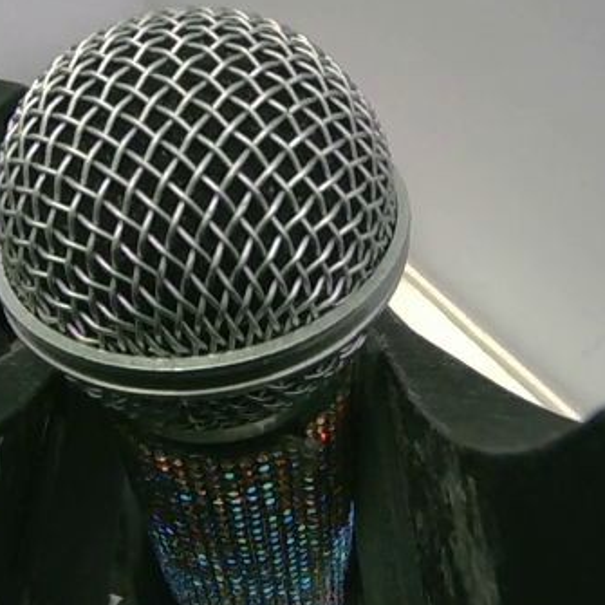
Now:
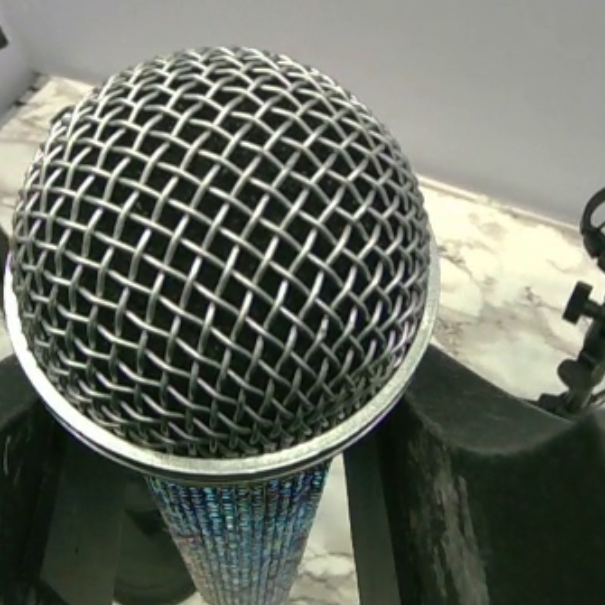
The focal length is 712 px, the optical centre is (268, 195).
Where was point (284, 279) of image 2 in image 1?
moved
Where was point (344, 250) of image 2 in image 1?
moved
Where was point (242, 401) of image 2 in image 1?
moved
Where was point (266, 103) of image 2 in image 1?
moved
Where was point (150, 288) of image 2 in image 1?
moved
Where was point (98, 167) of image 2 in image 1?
moved
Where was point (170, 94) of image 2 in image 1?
moved
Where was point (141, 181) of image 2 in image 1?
moved
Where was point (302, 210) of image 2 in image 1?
moved
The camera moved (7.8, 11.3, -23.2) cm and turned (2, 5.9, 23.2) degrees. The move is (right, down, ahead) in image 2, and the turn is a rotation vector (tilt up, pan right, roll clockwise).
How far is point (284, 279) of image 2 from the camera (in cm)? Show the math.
Same point in image 1: it moved, so can't triangulate
Estimated depth ≈ 7.3 cm
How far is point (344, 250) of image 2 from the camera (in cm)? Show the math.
Same point in image 1: it moved, so can't triangulate
Estimated depth ≈ 7.5 cm
